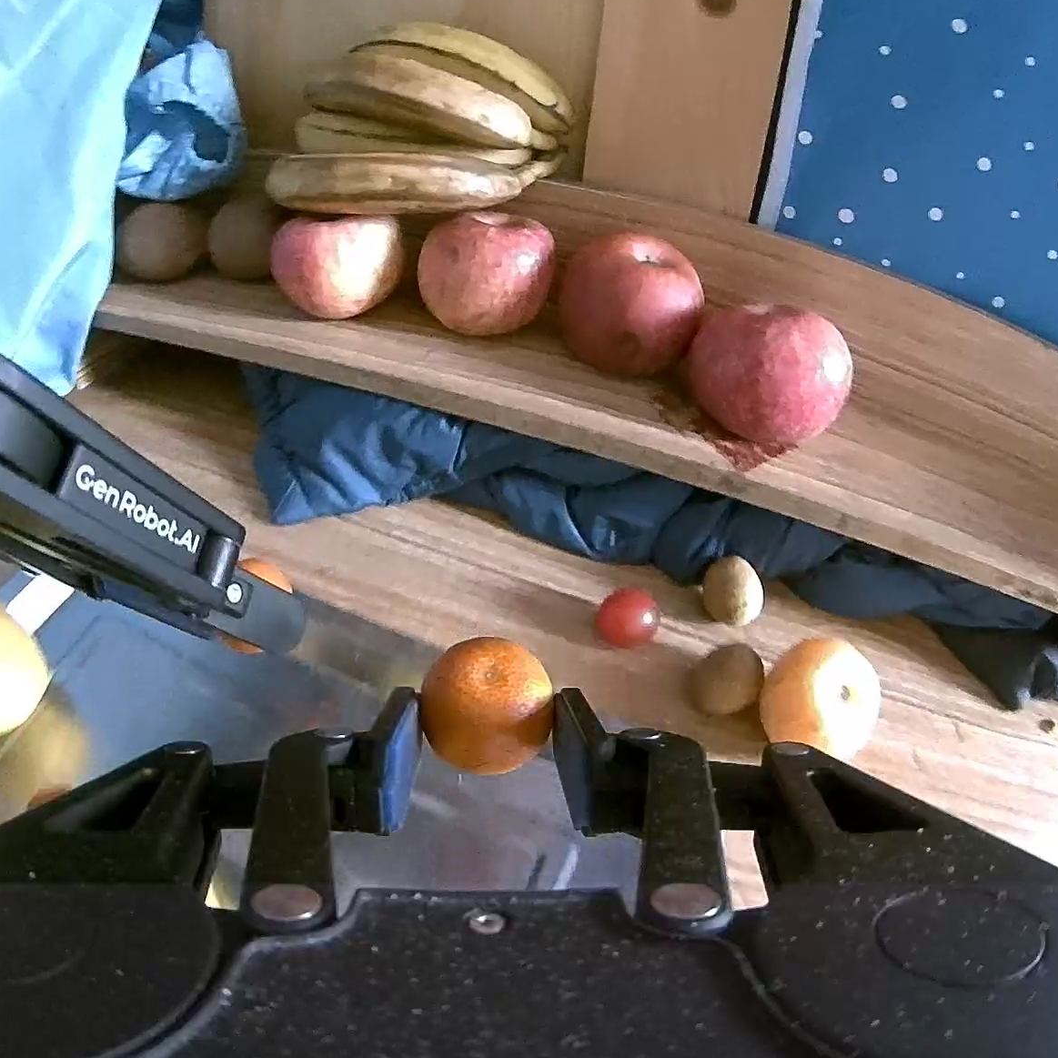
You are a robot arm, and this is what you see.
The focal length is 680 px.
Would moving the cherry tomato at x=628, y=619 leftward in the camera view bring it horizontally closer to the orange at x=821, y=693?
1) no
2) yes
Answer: 1) no
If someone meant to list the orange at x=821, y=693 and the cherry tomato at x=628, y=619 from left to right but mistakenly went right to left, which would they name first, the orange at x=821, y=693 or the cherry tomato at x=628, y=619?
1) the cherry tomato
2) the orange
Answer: 2) the orange
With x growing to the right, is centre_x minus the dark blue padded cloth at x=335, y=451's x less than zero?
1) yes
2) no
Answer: 2) no
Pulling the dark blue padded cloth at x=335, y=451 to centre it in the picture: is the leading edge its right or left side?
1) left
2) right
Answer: 2) right
